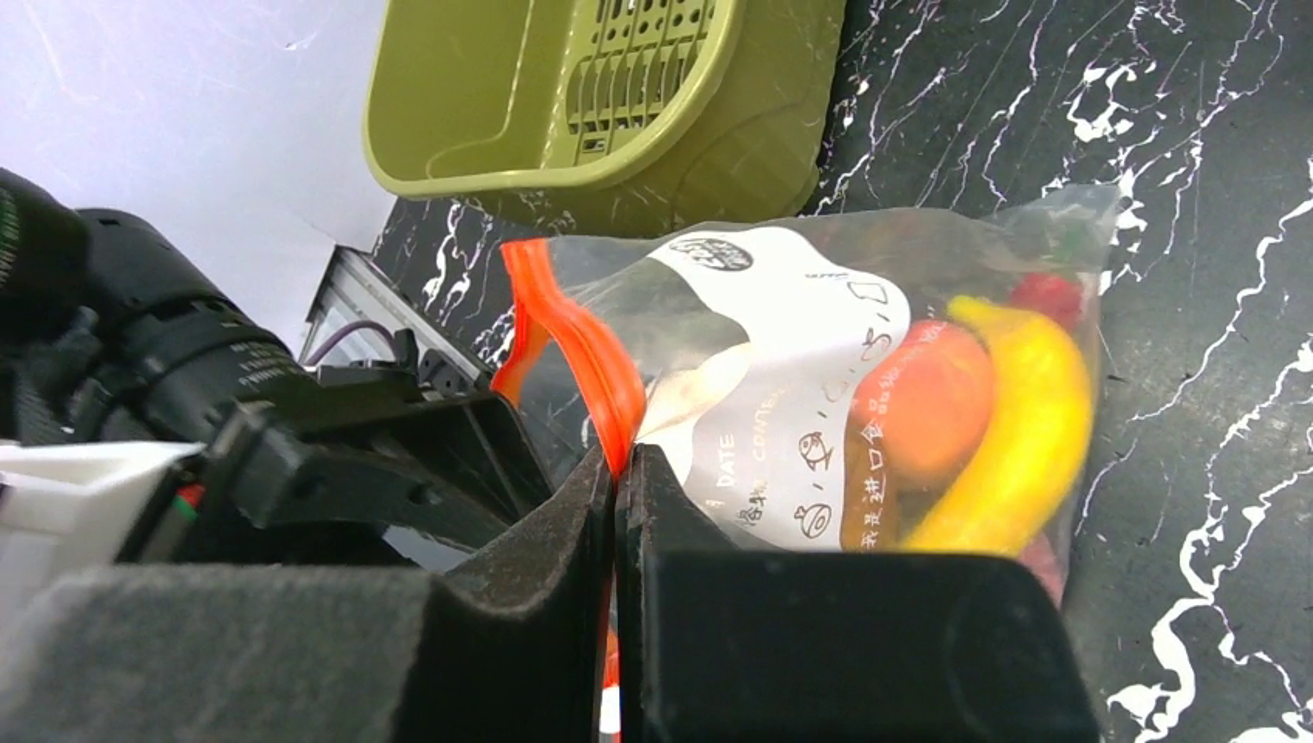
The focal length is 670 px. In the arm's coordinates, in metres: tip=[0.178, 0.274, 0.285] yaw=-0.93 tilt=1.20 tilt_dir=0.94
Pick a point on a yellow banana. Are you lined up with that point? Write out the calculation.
Yellow banana: at (1001, 502)
Where the gripper would land if lowered straight down: (932, 496)
Gap right in the picture ≈ 0.050 m
Gap up in the picture ≈ -0.008 m
Picture right, in the arm's axes = (cos(yaw), sin(yaw)) = (cos(-0.93), sin(-0.93)) = (0.598, -0.802)
Picture up, in the arm's axes = (-sin(yaw), cos(yaw)) = (0.802, 0.598)
Move = gap right * picture right + gap up * picture up = 0.050 * (0.598, -0.802) + (-0.008) * (0.802, 0.598) = (0.023, -0.045) m
New position = tip + move = (0.178, 0.274) + (0.023, -0.045) = (0.201, 0.229) m
Length of the move = sqrt(0.023^2 + (-0.045)^2) = 0.051 m
Lined up (within 0.02 m)? 0.051 >= 0.02, so no
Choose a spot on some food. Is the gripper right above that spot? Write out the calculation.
Food: at (923, 395)
Where the gripper would land if lowered straight down: (932, 496)
Gap right in the picture ≈ 0.035 m
Gap up in the picture ≈ 0.029 m
Picture right, in the arm's axes = (cos(yaw), sin(yaw)) = (cos(-0.93), sin(-0.93)) = (0.598, -0.802)
Picture up, in the arm's axes = (-sin(yaw), cos(yaw)) = (0.802, 0.598)
Move = gap right * picture right + gap up * picture up = 0.035 * (0.598, -0.802) + 0.029 * (0.802, 0.598) = (0.044, -0.011) m
New position = tip + move = (0.178, 0.274) + (0.044, -0.011) = (0.222, 0.263) m
Length of the move = sqrt(0.044^2 + (-0.011)^2) = 0.045 m
Lined up (within 0.02 m)? 0.045 >= 0.02, so no
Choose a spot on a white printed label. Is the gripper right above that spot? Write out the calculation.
White printed label: at (754, 452)
Where the gripper would land if lowered straight down: (932, 496)
Gap right in the picture ≈ 0.015 m, after correcting for the viewing angle (in raw pixels, the point is left of the landing spot)
Gap up in the picture ≈ 0.003 m
Picture right, in the arm's axes = (cos(yaw), sin(yaw)) = (cos(-0.93), sin(-0.93)) = (0.598, -0.802)
Picture up, in the arm's axes = (-sin(yaw), cos(yaw)) = (0.802, 0.598)
Move = gap right * picture right + gap up * picture up = 0.015 * (0.598, -0.802) + 0.003 * (0.802, 0.598) = (0.011, -0.010) m
New position = tip + move = (0.178, 0.274) + (0.011, -0.010) = (0.189, 0.264) m
Length of the move = sqrt(0.011^2 + (-0.010)^2) = 0.015 m
Lined up (within 0.02 m)? 0.015 < 0.02, so yes
